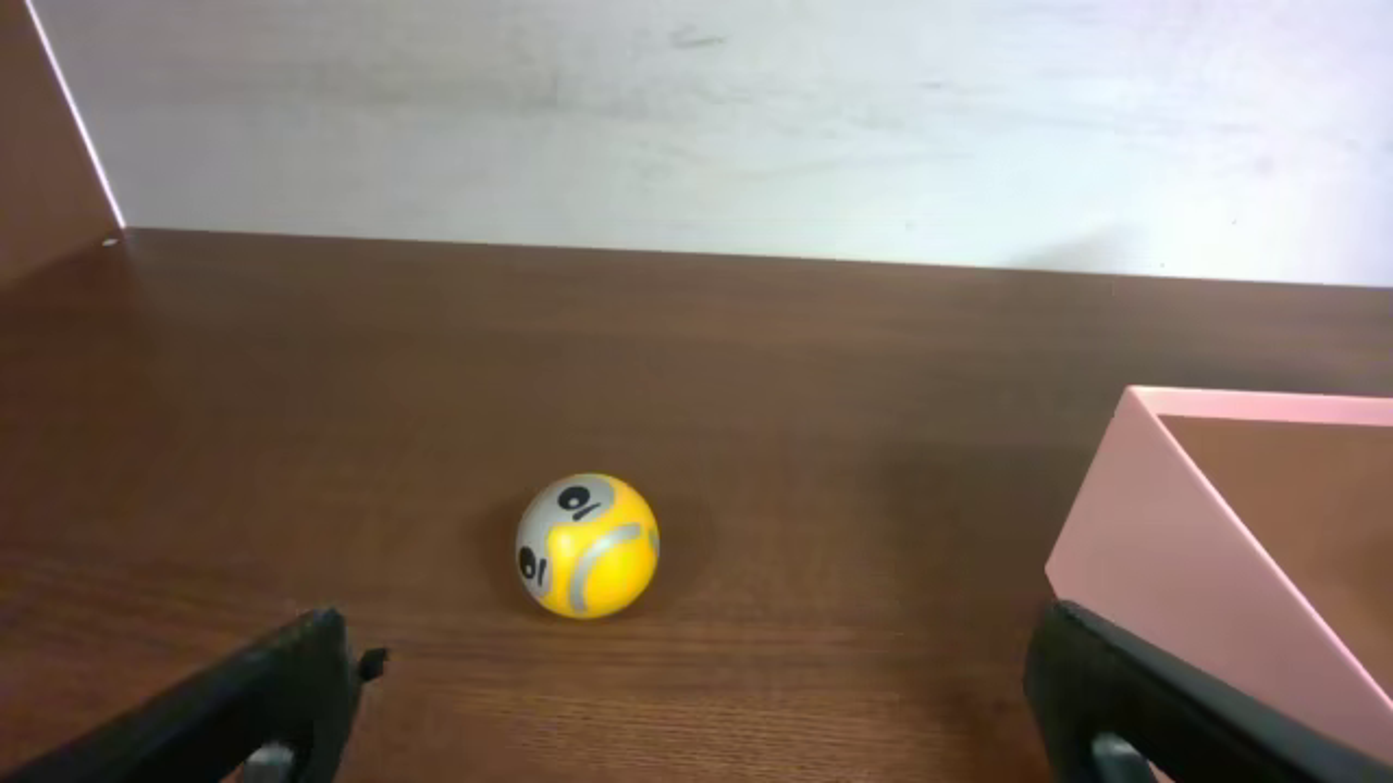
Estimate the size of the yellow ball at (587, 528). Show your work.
Real size: about 5.7 cm
Opposite edges: (587, 475), (587, 618)
Apparent size = 618 - 475 = 143 px
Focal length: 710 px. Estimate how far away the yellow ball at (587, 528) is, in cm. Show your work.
Distance from the camera = focal length * real size / apparent size = 710 * 5.7 / 143 = 28.3 cm
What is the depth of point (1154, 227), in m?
0.585
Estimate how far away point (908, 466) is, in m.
0.388
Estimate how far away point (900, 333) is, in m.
0.509
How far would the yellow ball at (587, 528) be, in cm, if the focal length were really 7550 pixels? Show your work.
Distance from the camera = focal length * real size / apparent size = 7550 * 5.7 / 143 = 300.9 cm
